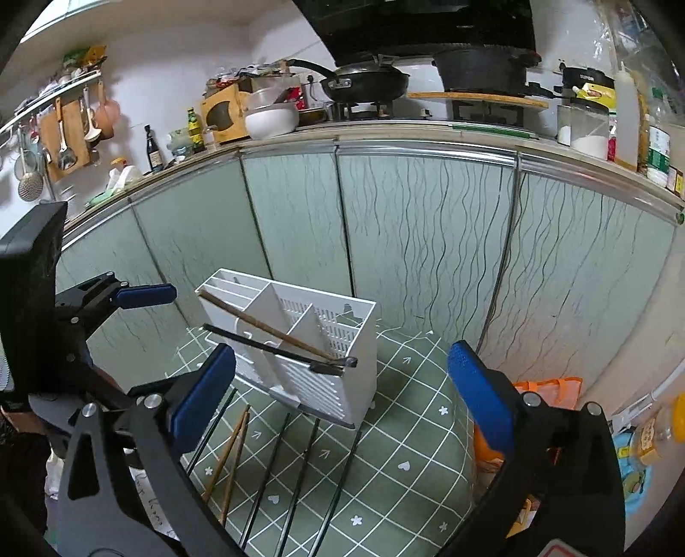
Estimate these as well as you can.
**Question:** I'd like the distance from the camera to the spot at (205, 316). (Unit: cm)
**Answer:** I'd estimate 95.3 cm.

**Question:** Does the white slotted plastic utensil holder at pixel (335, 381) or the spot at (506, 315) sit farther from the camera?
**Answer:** The spot at (506, 315).

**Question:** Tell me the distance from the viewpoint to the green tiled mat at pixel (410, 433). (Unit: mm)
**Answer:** The depth is 311 mm.

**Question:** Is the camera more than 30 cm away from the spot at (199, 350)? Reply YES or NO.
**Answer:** YES

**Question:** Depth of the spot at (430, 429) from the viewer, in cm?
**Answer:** 31.0 cm.

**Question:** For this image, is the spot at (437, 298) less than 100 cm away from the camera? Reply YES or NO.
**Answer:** YES

